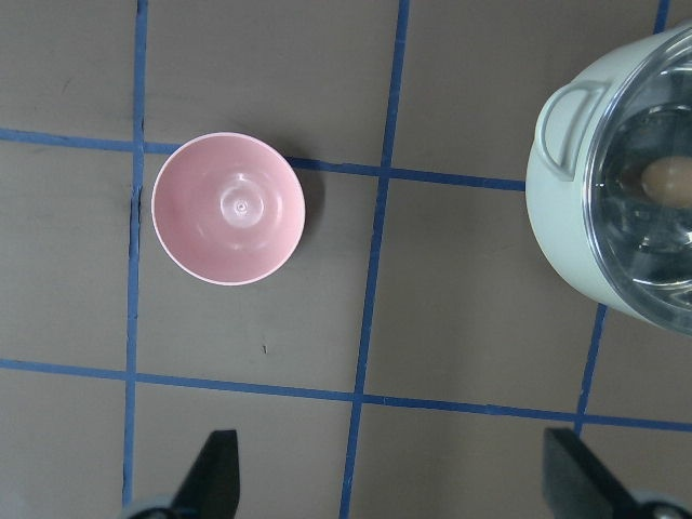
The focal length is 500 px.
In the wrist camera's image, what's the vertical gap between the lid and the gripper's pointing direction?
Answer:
up: 8.6cm
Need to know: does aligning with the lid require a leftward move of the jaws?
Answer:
no
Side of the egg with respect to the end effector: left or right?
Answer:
right
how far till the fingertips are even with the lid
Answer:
29.3cm
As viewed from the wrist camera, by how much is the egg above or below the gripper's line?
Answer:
up: 10.0cm
